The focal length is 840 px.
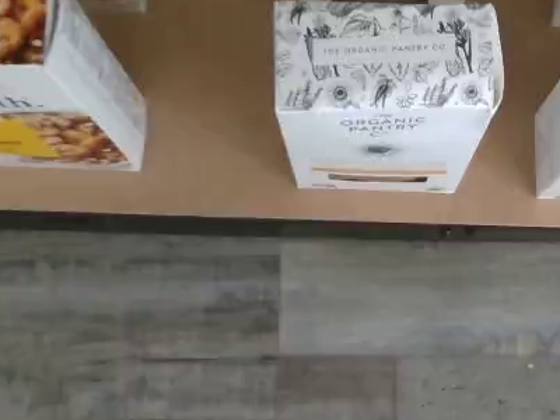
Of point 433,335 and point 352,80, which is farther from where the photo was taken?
point 433,335

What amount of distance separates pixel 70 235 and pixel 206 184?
0.488ft

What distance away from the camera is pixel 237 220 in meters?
0.652

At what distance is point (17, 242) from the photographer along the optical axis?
0.727 m

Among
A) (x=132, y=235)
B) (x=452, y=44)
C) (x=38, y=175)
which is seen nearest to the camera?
(x=452, y=44)

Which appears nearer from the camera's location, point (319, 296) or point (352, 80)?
point (352, 80)

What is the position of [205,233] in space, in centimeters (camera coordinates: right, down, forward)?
(-6.3, 2.0, 71.4)

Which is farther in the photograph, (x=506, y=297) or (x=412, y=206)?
(x=506, y=297)

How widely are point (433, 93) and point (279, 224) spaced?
9.53 inches

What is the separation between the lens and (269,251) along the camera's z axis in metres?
0.707

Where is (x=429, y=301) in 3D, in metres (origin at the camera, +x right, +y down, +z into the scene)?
(0.123, 0.075, 0.685)

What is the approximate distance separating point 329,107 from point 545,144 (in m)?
0.209

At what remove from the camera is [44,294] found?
0.715 metres

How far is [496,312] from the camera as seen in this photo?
2.221 feet

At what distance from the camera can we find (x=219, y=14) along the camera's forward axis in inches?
26.59

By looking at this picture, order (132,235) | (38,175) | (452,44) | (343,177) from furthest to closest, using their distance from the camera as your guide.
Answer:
(132,235) > (38,175) > (343,177) > (452,44)

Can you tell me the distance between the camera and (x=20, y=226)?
727 mm

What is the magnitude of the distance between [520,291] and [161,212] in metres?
0.295

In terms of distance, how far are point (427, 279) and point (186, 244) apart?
0.204 meters

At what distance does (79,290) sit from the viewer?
2.340 feet

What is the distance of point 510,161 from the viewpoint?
630 millimetres

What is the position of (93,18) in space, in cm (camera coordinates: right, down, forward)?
(-14.3, -14.7, 68.2)

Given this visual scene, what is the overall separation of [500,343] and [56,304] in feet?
1.202
